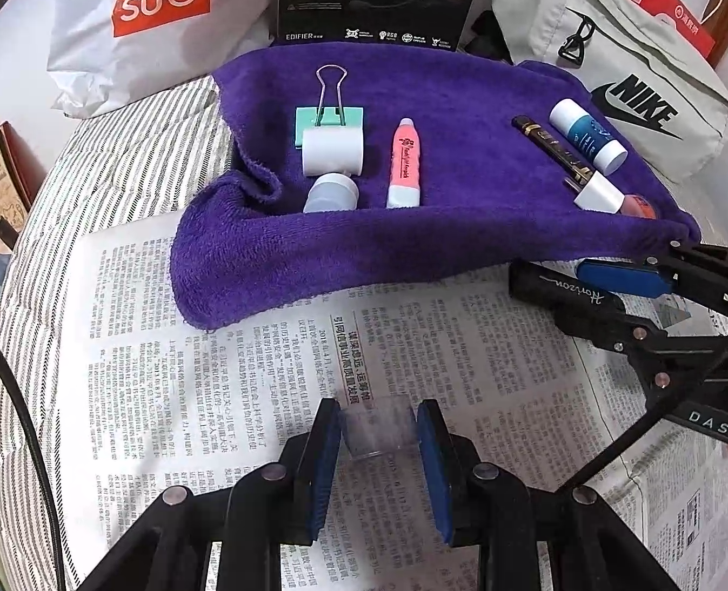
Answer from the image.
Query: Does pixel [380, 358] appear closer to the camera than pixel [260, 54] in this picture? Reply YES or NO.
Result: YES
Query: Checking: how far is pixel [264, 50] from my camera right now? Give it in cm. Roughly is fine.
Result: Around 21 centimeters
Query: Estimate the real-world distance between pixel [380, 358] and pixel [342, 303]. Give it in cm. Roughly is fine.
Result: Around 3 centimeters
